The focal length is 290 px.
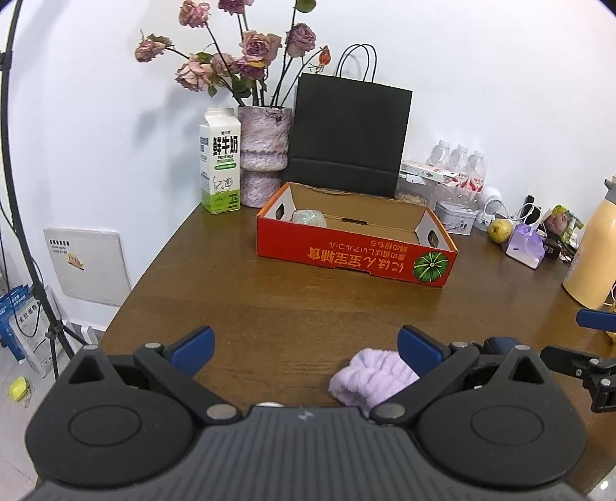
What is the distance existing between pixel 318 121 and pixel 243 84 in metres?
0.183

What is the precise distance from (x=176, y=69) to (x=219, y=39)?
137mm

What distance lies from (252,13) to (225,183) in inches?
18.09

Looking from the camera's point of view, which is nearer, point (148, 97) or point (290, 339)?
point (290, 339)

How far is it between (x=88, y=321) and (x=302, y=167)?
1153 mm

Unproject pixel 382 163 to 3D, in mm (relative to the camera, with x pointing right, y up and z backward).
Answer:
(171, 211, -614)

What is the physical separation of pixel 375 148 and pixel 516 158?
20.94 inches

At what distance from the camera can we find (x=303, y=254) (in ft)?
1.496

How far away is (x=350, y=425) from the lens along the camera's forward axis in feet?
0.178

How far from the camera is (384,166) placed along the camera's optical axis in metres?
0.616

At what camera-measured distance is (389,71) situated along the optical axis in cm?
60.3

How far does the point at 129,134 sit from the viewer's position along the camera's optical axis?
0.657 meters

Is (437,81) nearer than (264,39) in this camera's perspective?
No

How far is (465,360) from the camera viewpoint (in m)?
0.080

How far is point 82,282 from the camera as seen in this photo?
0.891 metres

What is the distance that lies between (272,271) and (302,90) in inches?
15.61

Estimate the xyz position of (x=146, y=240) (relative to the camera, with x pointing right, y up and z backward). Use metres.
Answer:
(-0.515, 0.054, -0.823)

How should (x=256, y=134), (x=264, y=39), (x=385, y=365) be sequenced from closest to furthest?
1. (x=385, y=365)
2. (x=264, y=39)
3. (x=256, y=134)

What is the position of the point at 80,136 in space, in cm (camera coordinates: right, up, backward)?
(-71.3, 38.0, -63.4)

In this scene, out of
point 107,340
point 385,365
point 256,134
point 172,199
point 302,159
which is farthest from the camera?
point 172,199

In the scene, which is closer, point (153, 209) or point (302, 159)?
point (302, 159)

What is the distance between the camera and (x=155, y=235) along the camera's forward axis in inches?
32.15

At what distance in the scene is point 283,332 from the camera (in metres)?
0.330
